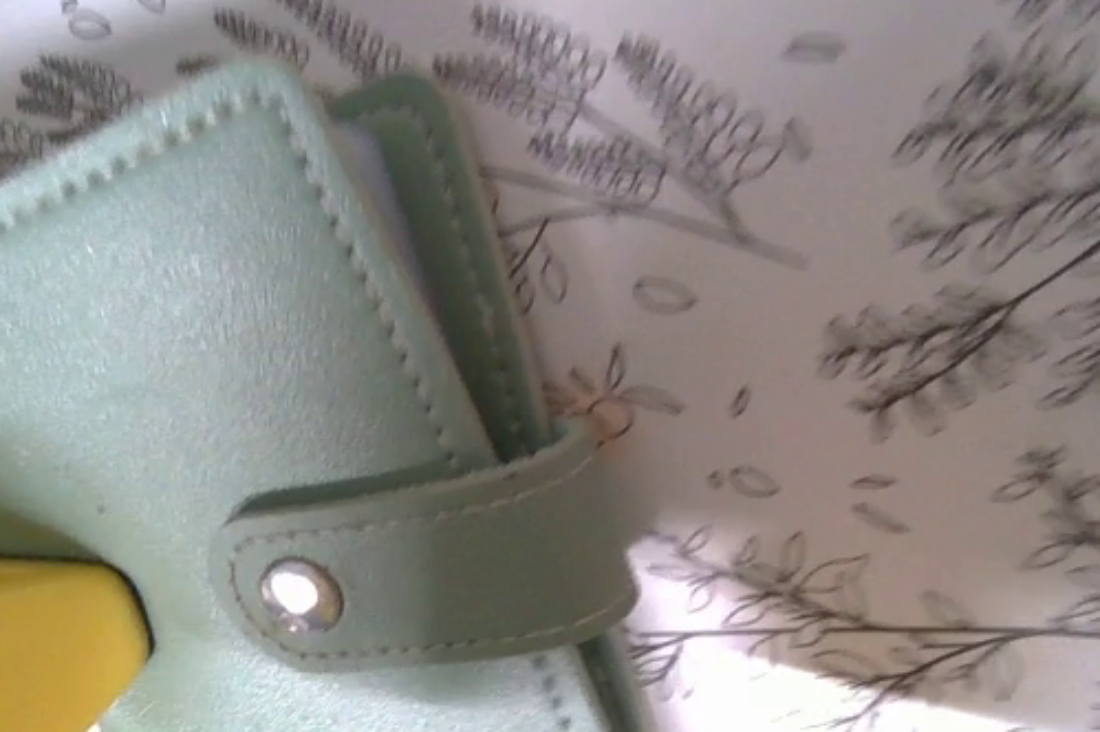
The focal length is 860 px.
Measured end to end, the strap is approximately 4.5 centimeters.
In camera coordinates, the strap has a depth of 8.9 centimeters.
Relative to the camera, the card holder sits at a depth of 8.9 centimeters.
